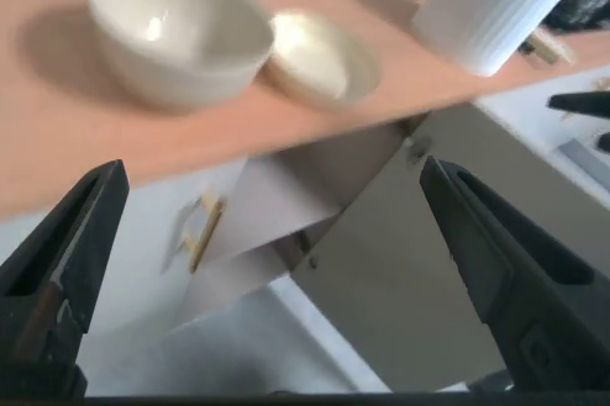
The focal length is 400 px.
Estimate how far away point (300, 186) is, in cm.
84.6
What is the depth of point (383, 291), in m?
0.823
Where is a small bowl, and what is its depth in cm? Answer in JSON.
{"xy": [187, 30], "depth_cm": 36.9}
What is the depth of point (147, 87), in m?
0.290
